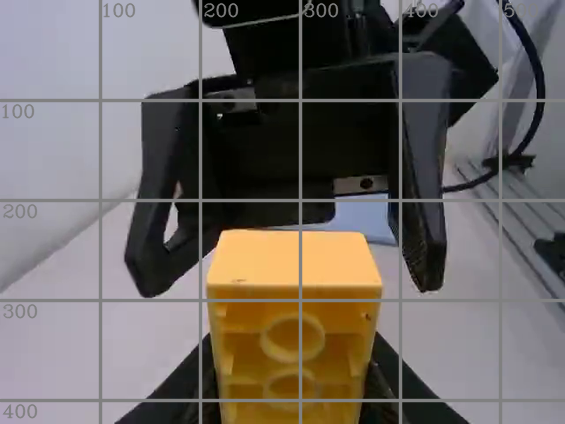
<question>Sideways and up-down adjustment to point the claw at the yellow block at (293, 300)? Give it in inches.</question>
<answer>0.0 in right, 1.2 in up</answer>
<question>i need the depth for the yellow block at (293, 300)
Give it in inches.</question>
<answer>2.6 in</answer>
